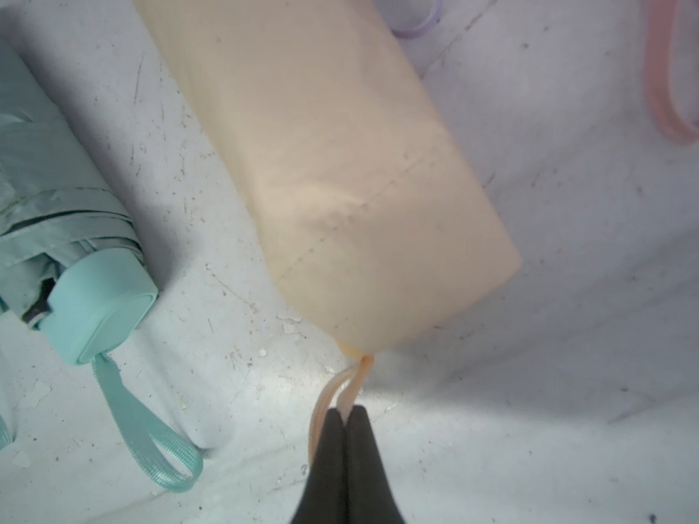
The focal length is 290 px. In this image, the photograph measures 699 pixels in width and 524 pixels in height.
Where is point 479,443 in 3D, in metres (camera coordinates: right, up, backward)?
(0.052, -0.068, -0.120)

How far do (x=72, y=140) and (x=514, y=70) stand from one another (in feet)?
0.635

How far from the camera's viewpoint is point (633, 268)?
0.334ft

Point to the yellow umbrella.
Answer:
(348, 350)

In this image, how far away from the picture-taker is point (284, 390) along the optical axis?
0.137 m

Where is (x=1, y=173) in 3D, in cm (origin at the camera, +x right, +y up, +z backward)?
(-13.8, 3.3, -11.3)

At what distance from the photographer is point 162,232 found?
0.470ft

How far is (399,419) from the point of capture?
0.126 meters

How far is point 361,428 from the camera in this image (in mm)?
83

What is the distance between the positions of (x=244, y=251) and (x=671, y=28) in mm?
165

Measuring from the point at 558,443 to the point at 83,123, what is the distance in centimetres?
25.5

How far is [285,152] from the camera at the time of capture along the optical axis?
78 mm

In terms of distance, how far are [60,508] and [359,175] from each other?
270 mm

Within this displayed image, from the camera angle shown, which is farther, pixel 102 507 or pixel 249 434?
pixel 102 507

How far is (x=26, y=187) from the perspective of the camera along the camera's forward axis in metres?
0.115

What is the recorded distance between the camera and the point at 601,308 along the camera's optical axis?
105 millimetres

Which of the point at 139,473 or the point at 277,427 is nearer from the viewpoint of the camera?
the point at 277,427
